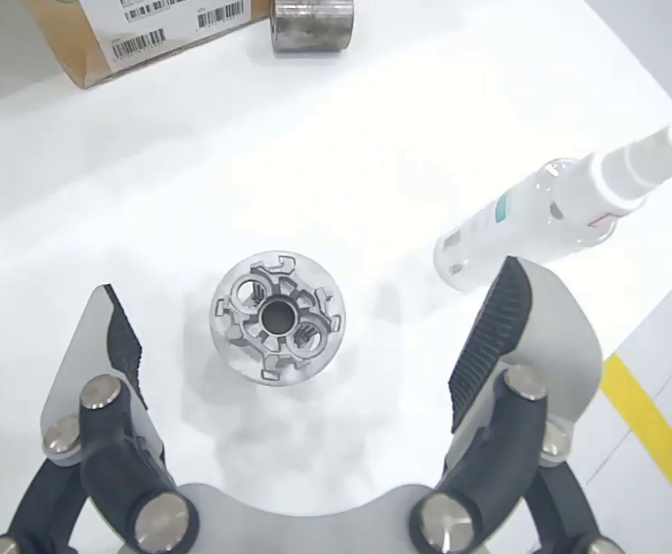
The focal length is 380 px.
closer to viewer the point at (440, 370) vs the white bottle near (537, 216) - the white bottle near (537, 216)
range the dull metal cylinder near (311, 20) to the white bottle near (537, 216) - 0.18 m
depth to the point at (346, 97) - 0.25 m
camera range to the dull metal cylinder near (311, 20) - 0.23 m
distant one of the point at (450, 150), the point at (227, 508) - the point at (450, 150)
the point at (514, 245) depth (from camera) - 0.18 m
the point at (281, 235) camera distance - 0.23 m
